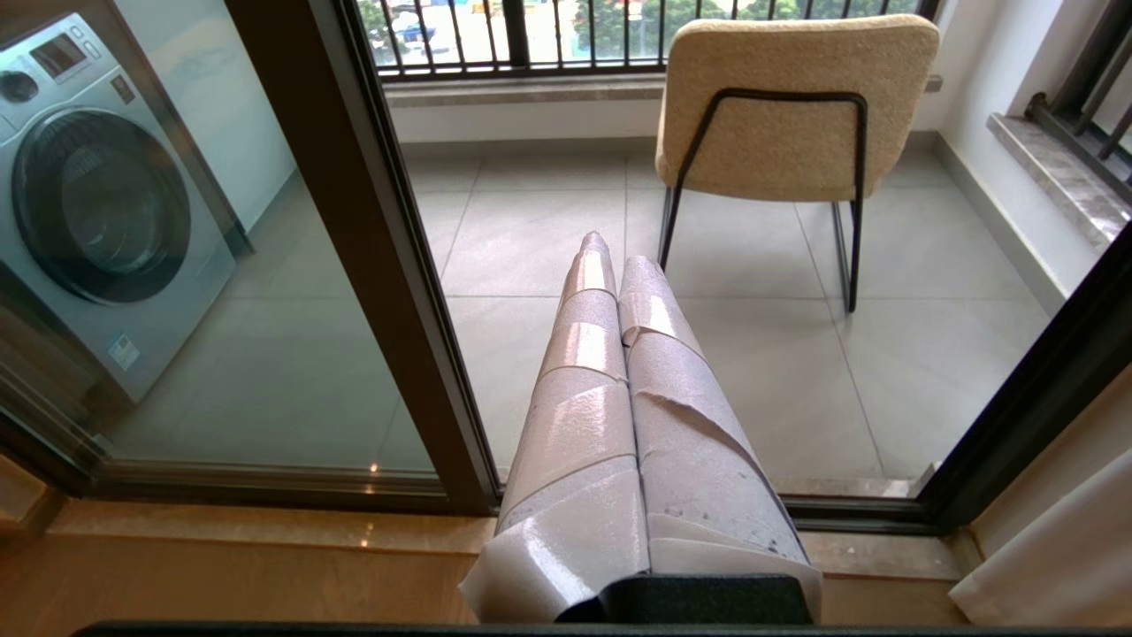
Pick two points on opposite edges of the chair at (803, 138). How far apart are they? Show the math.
Real size ≈ 56.3 cm
Edges: (663, 93), (893, 167)
Apparent size = sqrt((893 - 663)^2 + (167 - 93)^2) = 242 px
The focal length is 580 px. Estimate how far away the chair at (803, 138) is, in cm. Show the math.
Distance = focal length * real size / apparent size = 580 * 56.3 / 242 = 134.9 cm
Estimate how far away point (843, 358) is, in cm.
154.1
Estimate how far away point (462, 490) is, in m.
1.167
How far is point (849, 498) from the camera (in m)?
1.225
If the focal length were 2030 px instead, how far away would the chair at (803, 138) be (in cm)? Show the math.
Distance = focal length * real size / apparent size = 2030 * 56.3 / 242 = 472.3 cm
